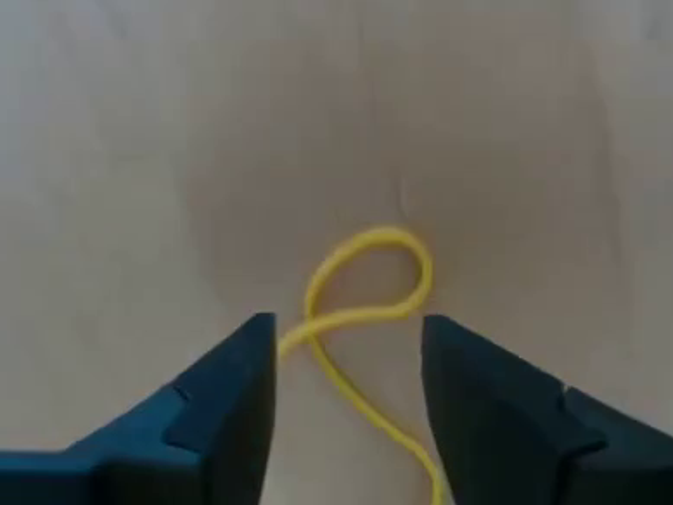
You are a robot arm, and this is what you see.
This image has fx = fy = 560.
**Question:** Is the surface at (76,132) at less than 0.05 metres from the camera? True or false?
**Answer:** False

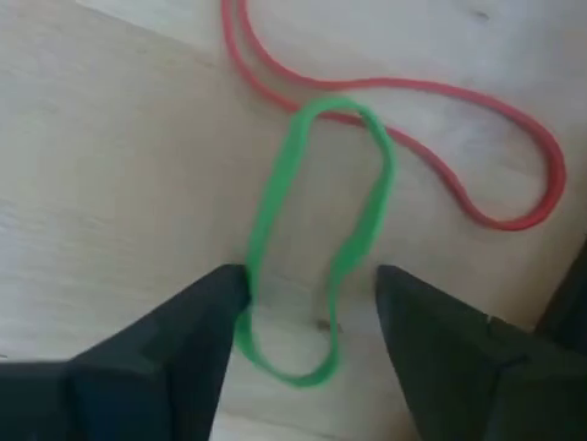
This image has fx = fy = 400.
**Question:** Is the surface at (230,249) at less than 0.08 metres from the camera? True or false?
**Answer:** False

